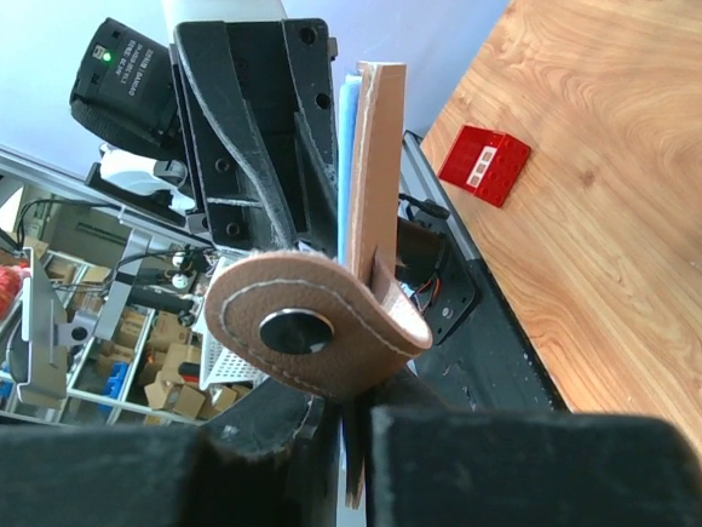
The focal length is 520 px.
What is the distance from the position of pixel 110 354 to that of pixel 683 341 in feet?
15.250

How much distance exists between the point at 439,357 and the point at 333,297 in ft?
1.419

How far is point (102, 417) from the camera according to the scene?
13.641 feet

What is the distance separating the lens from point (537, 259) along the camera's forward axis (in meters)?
0.415

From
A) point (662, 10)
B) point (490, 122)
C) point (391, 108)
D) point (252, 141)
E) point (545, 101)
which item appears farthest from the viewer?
point (490, 122)

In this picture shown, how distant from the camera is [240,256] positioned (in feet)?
0.821

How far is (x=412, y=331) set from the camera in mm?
82

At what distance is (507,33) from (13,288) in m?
4.650

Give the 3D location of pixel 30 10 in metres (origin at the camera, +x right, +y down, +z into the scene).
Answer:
(-0.396, -0.314, 0.663)

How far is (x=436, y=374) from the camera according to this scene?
481mm

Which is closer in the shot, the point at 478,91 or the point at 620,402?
the point at 620,402

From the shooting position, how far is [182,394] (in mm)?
4171

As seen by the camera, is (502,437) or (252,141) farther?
(252,141)

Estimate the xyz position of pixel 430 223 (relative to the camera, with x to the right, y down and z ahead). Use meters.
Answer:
(0.092, -0.046, 0.596)

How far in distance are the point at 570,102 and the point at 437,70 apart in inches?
12.60

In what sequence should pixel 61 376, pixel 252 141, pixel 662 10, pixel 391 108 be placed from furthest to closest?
pixel 61 376
pixel 662 10
pixel 252 141
pixel 391 108

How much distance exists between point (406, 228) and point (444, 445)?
49.6 centimetres

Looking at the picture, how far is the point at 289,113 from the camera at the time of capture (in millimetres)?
236

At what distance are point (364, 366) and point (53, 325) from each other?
2.830 ft

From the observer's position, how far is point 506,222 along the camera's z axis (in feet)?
1.555

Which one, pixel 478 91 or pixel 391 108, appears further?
pixel 478 91

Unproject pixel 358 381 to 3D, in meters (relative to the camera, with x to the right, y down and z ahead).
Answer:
(0.001, 0.020, 0.087)

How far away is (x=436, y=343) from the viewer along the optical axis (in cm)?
49.5
